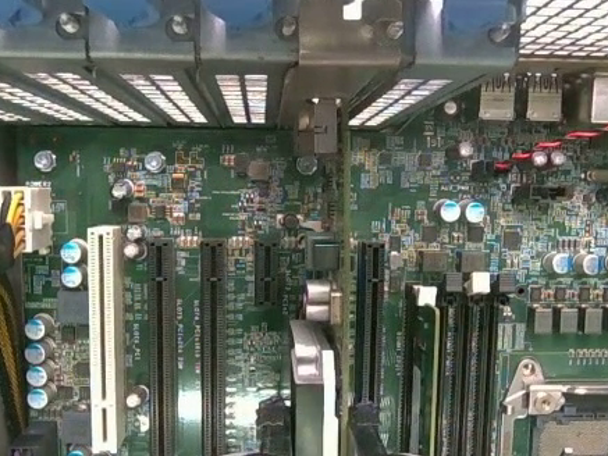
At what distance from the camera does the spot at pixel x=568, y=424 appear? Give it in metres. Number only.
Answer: 0.225
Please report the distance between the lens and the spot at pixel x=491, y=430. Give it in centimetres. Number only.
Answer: 22.5
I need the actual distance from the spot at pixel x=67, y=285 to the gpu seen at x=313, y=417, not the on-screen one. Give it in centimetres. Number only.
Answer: 11.8
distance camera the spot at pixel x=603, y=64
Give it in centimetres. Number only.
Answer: 18.5
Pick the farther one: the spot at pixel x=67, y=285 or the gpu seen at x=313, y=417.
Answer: spot at pixel x=67, y=285
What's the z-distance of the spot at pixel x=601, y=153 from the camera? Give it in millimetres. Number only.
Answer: 223
